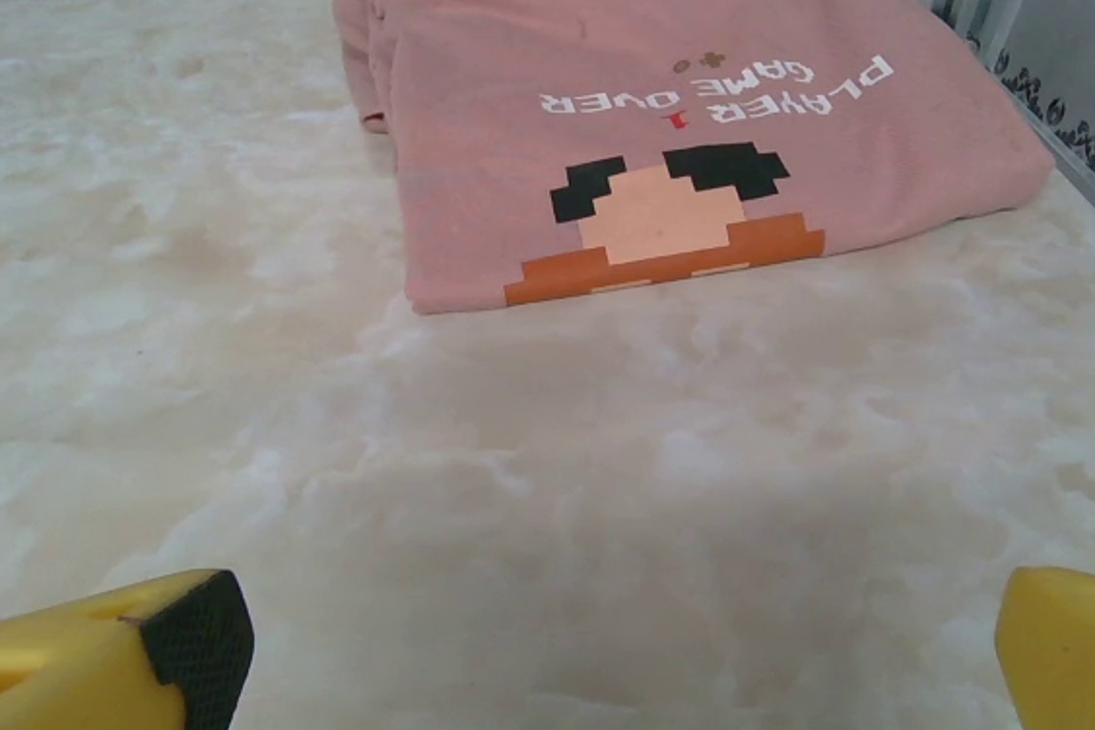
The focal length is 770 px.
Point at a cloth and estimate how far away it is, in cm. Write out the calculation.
Location: (705, 101)
Endpoints: (392, 139), (971, 54)
Size in pixels = √((971 - 392)² + (139 - 54)²) = 585 px
Actual size ≈ 22.5 cm
Distance from the camera = focal length · actual size / size in pixels = 770 · 22.5 / 585 = 29.6 cm
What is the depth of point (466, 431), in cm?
21.4
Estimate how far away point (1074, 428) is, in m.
0.223
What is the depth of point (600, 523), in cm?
19.6
